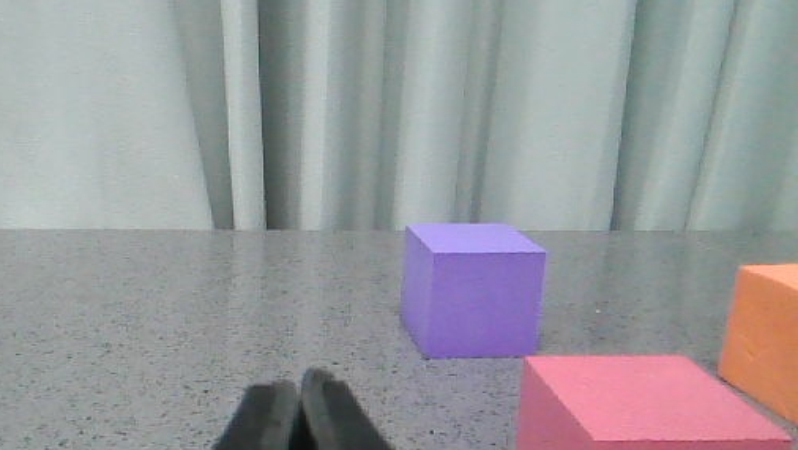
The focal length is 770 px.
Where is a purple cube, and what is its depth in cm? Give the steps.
Position in the image: (470, 291)
Endpoints: (401, 290), (543, 290)
Apparent size = 543 - 401 = 142 px
True size ≈ 8.1 cm
Distance = focal length · true size / apparent size = 770 · 8.1 / 142 = 43.9 cm
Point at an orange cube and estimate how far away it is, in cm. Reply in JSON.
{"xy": [767, 338], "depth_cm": 37.0}
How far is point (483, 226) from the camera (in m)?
0.457
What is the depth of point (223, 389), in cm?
37.7
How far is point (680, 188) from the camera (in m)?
0.692
